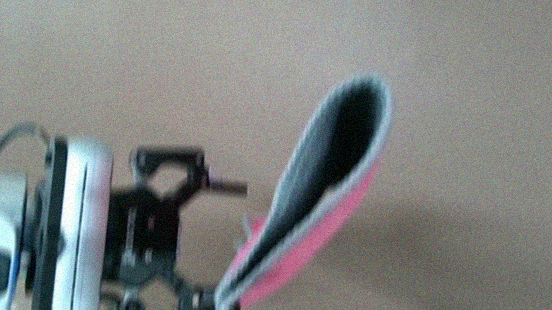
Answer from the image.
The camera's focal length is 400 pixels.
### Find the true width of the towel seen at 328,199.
3.0 cm.

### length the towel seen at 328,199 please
9.5 cm.

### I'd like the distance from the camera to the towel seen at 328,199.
15.2 cm.

